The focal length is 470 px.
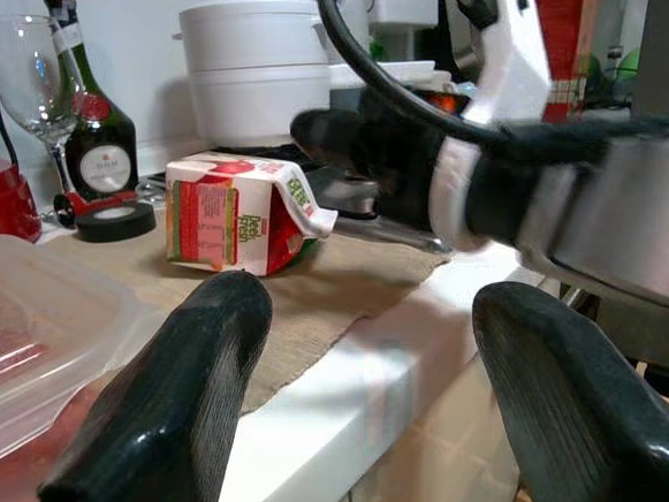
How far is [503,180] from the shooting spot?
173 mm

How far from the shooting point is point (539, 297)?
0.09m

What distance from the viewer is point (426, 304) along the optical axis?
27.4 centimetres

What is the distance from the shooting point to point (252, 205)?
304 mm

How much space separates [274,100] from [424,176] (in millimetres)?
422

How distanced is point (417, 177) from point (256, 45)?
16.88 inches

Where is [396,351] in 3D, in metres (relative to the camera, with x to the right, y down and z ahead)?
(0.031, 0.051, 0.236)

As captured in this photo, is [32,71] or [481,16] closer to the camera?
[481,16]

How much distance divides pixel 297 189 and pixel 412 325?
0.422 ft

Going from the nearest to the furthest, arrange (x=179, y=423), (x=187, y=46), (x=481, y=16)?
1. (x=179, y=423)
2. (x=481, y=16)
3. (x=187, y=46)

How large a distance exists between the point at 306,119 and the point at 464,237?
4.57 inches

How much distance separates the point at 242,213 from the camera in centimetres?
30.6

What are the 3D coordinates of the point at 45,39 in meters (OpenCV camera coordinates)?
(-0.290, -0.213, 0.466)

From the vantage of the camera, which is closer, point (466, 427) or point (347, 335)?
point (347, 335)

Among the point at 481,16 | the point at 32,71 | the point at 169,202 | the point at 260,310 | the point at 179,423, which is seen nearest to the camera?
the point at 179,423

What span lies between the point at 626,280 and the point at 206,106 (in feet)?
1.79

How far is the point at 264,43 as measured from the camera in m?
0.55

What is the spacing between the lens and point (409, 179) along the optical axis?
203 millimetres

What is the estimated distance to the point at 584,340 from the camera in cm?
7.1

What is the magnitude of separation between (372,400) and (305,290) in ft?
0.33

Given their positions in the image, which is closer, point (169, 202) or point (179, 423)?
point (179, 423)

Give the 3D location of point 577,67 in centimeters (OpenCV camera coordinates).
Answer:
(48.0, -36.3, 92.5)

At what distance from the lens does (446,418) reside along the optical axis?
31.3 cm
